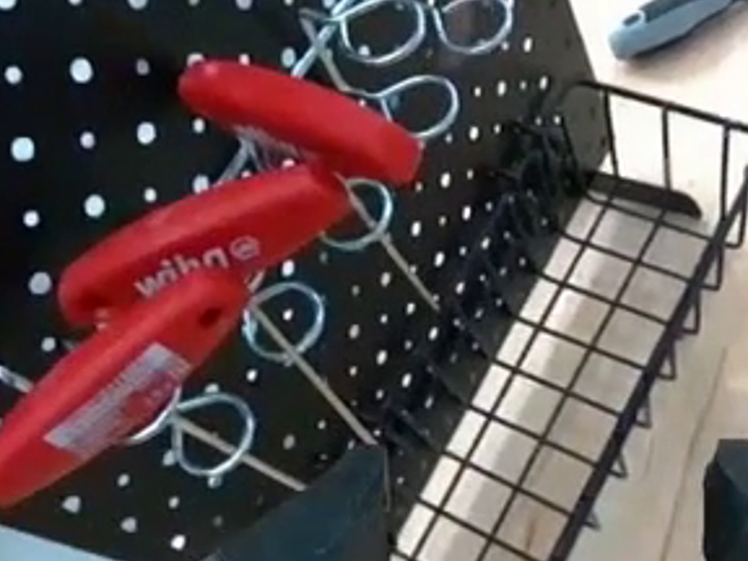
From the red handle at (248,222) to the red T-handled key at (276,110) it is 2.9 cm.
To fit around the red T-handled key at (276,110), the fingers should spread 1.8 cm.
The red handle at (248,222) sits 19.9 cm from the camera.
